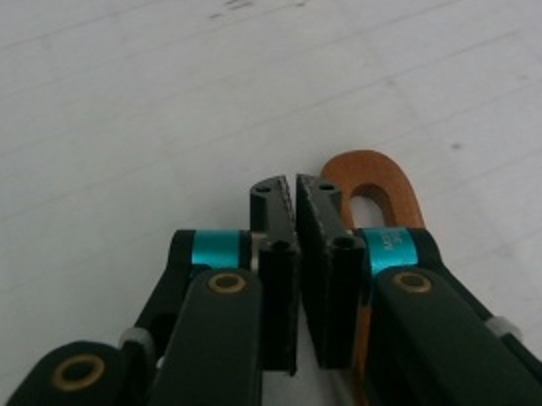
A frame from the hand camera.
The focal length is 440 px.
Prompt: How far is the point at [291, 43] from where the picture was taken?
Response: 0.140 metres.

Prompt: How far is the point at [479, 79] from where the picture was taken?
Response: 0.138 metres.

Prompt: How far is the point at [487, 163] from where the picture was taken?
Response: 0.126 metres.

Prompt: How far is the point at [19, 263] from where the picture was taken?
Response: 0.108 metres.

Prompt: How far is the point at [89, 19] from where the picture was taken?
Response: 0.140 metres.

Prompt: How far is the point at [461, 239] from where the picture was taken?
Response: 0.117 metres.

